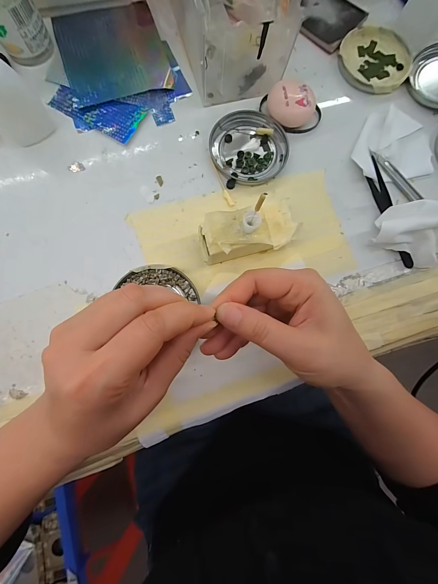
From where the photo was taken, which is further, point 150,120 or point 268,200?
point 150,120

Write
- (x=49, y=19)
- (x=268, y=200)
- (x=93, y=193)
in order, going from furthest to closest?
(x=49, y=19) → (x=93, y=193) → (x=268, y=200)

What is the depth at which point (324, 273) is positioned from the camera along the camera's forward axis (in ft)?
0.860

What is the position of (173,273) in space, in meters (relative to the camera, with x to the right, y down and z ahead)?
(-0.042, -0.017, 0.247)

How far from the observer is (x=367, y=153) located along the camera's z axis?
0.279 metres

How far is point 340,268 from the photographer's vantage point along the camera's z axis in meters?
0.264

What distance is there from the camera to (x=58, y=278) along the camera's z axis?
0.245 meters

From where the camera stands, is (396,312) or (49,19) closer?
(396,312)

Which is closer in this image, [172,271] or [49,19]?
[172,271]

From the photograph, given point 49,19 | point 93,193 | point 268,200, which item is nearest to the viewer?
point 268,200

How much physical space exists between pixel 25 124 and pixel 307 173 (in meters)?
0.276

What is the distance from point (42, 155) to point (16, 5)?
0.120 metres

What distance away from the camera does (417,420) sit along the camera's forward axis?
23.3 centimetres

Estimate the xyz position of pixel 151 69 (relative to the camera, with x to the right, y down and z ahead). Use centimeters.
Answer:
(-7.1, -23.5, 28.3)

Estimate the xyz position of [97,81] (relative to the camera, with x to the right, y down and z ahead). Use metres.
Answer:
(-0.125, -0.217, 0.275)

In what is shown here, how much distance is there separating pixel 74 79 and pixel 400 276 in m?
0.386

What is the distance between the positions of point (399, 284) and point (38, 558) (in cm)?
66.6

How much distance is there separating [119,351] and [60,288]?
0.156 meters

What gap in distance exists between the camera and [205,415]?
0.791 feet

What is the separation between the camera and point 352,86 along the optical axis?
0.296 m

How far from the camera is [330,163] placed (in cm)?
28.1

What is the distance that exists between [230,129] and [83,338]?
0.849ft

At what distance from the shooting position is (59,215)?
25.6 centimetres
